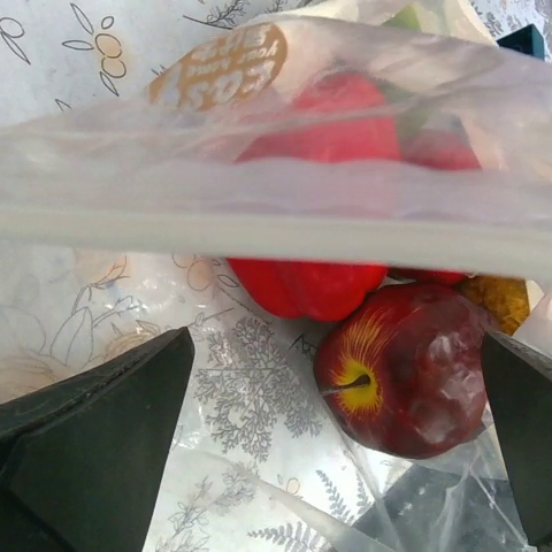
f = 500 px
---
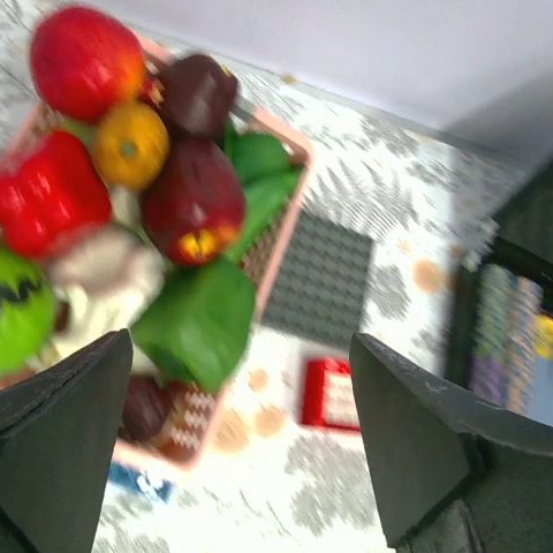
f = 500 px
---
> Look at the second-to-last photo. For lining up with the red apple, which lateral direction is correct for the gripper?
right
